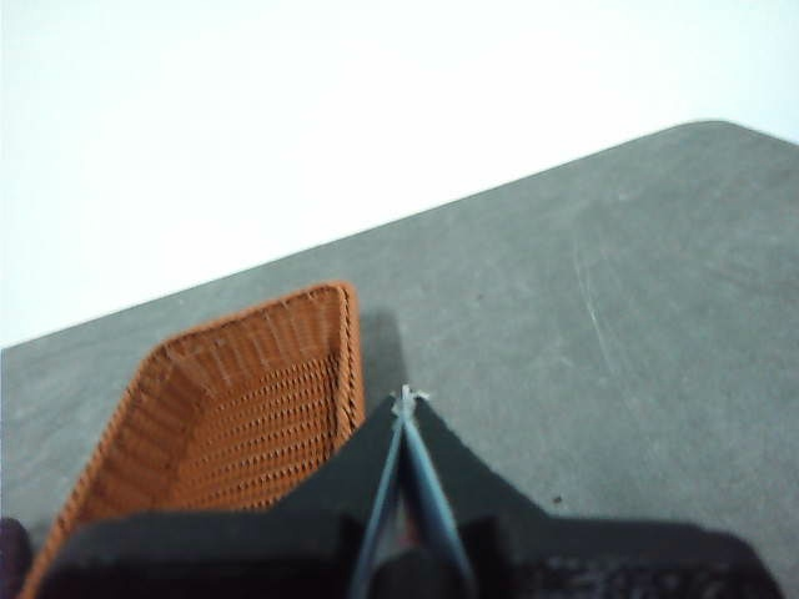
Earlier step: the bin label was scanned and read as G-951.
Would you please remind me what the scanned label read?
It read G-951.

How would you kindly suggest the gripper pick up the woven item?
Grip the rim gently and keep it level.

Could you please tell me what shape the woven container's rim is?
The rim is roughly rectangular with rounded corners.

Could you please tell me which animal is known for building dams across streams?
Beavers are known for building dams across streams.

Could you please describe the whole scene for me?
An orange-brown woven container sits on a grey, slightly marked surface, with a bright white background beyond its edge. The dark jaws of a gripper reach in from the bottom of the view and meet at a point.

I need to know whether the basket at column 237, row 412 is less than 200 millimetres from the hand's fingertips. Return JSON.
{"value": false}

